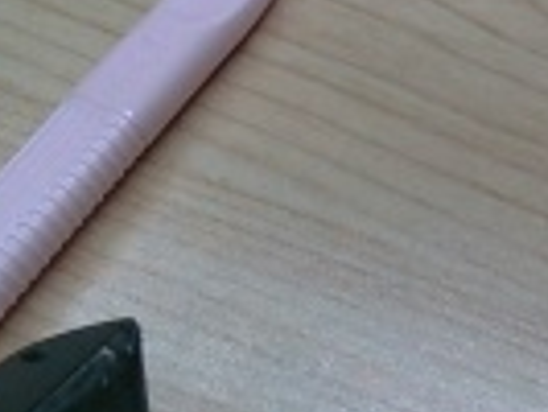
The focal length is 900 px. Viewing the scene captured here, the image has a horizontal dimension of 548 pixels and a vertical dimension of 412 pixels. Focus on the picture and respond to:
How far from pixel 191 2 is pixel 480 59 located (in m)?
0.042

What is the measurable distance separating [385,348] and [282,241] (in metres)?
0.021

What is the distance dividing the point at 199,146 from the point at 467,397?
5.2cm

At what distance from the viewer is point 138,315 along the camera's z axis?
117 millimetres

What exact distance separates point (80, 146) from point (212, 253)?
24 millimetres

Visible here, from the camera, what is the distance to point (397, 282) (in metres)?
0.112

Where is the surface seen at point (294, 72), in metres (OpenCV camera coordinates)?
(0.004, -0.019, 0.135)

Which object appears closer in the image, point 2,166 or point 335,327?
point 335,327

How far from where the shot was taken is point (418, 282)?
0.366 ft

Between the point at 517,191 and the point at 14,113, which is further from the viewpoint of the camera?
the point at 14,113

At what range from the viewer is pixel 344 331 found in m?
0.110

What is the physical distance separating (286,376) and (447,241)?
27 mm

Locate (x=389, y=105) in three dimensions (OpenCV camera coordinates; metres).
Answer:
(0.016, -0.014, 0.128)

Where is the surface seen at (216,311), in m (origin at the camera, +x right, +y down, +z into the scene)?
(-0.007, 0.013, 0.115)

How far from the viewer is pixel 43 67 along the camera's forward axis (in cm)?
14.3

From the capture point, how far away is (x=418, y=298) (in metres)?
0.110

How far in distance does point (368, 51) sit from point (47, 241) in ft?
0.168

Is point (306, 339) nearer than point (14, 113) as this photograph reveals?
Yes

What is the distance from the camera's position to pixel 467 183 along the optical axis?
118mm

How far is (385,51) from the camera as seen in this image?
0.438ft

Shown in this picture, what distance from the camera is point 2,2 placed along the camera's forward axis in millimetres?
153
